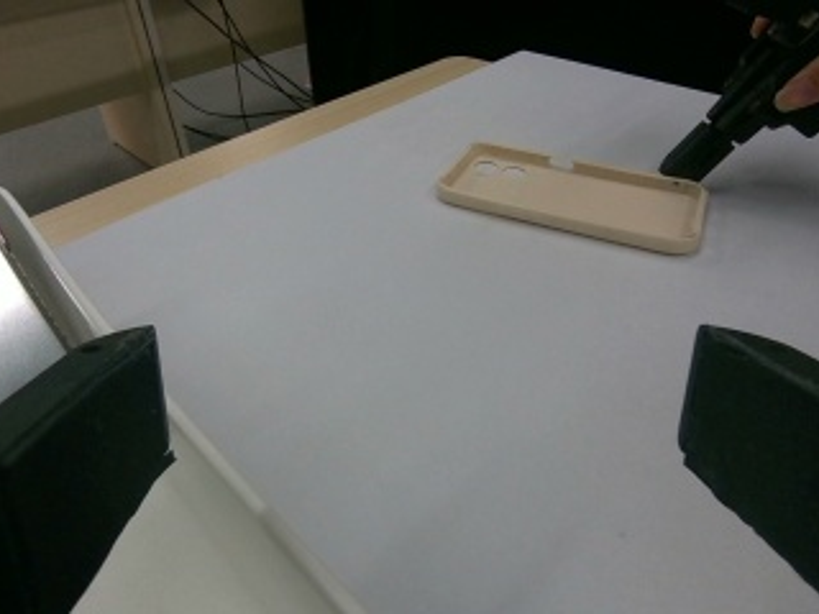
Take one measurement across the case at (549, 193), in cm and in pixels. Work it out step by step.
Physical span ~ 17.1 cm
Endpoints: (445, 174), (701, 222)
Apparent span = sqrt((701 - 445)**2 + (222 - 174)**2) = 260 px
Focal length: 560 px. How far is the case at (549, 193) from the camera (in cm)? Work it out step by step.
Depth = focal length * physical span / apparent span = 560 * 17.1 / 260 = 36.8 cm
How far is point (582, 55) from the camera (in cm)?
111.5
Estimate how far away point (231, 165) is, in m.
0.490
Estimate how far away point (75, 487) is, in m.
0.066
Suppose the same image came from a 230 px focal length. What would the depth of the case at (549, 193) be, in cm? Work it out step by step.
Depth = focal length * physical span / apparent span = 230 * 17.1 / 260 = 15.1 cm
